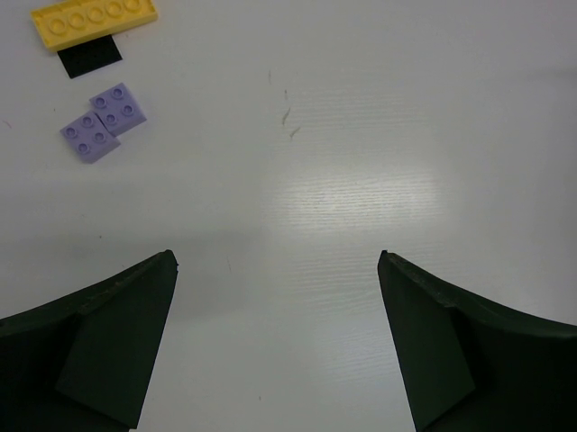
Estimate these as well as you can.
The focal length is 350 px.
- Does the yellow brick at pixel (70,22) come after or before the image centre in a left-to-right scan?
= before
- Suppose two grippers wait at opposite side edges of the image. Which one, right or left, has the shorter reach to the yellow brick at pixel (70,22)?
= left
